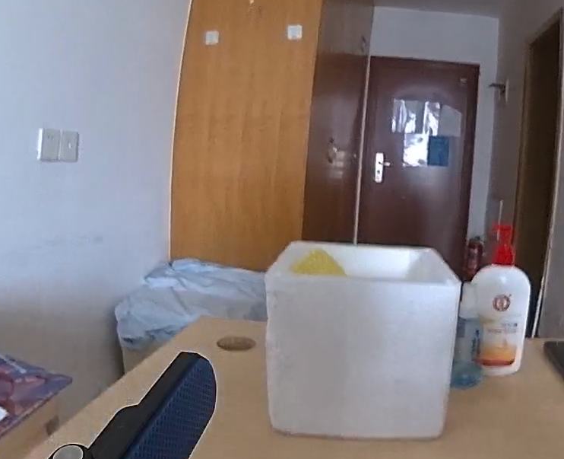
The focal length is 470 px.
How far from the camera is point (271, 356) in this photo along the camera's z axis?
428mm

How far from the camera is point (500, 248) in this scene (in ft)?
1.76

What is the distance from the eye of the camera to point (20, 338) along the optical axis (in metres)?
1.13

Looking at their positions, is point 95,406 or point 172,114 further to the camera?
point 172,114

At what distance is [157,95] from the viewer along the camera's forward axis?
1.79 metres

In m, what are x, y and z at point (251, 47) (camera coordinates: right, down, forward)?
(-0.157, -0.747, 1.859)

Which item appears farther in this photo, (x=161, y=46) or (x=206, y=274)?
(x=206, y=274)

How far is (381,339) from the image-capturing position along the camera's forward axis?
0.41m

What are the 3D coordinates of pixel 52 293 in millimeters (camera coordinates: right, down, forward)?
(-701, 186, 1279)

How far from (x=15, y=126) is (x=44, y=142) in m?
0.13

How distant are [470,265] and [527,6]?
2.36m

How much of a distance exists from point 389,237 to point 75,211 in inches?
133.31

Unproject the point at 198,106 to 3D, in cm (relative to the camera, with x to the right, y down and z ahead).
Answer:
(-37.6, -51.0, 194.3)

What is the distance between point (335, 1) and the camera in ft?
6.75

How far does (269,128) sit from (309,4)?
1.770 feet

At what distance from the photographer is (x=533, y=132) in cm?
283.1

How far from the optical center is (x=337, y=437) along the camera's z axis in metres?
0.43

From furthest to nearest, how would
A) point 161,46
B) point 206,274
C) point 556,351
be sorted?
1. point 206,274
2. point 161,46
3. point 556,351

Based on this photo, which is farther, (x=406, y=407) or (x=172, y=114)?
(x=172, y=114)

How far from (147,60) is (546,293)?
7.608ft

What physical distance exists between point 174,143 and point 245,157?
0.34 meters

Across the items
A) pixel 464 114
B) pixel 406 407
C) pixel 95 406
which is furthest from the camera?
pixel 464 114

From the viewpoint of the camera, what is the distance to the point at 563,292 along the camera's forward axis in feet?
6.67
